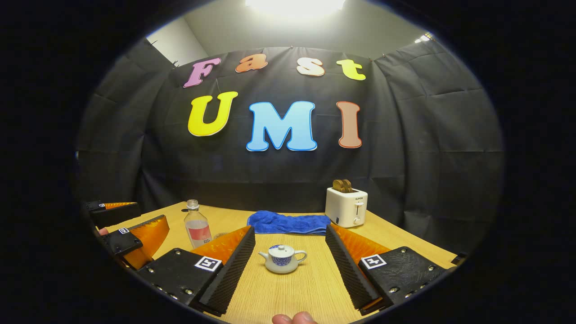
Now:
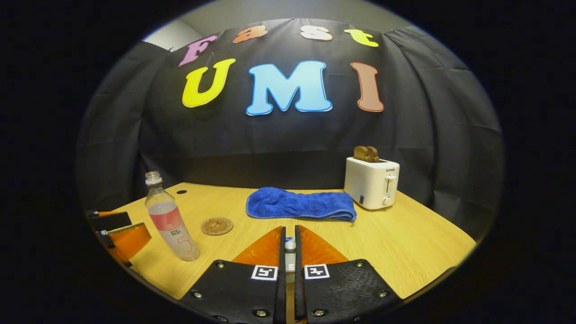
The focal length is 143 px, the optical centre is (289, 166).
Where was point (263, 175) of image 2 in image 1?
[259, 200]
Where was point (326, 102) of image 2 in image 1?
[313, 143]
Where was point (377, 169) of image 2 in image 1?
[348, 198]
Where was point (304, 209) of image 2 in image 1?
[293, 227]
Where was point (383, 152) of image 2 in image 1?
[359, 182]
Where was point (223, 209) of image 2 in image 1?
[228, 226]
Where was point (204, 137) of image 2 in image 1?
[208, 165]
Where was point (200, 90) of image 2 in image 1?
[205, 120]
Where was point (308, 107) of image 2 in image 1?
[297, 147]
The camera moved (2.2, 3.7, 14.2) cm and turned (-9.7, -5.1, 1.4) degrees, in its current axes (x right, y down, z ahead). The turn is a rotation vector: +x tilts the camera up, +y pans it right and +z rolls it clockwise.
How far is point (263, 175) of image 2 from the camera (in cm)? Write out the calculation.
Same point in image 1: (259, 200)
Lens distortion: too large to triangulate
Depth by eye ≈ 60.9 cm
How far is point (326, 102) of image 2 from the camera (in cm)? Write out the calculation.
Same point in image 1: (313, 143)
Lens distortion: too large to triangulate
Depth by eye ≈ 52.2 cm
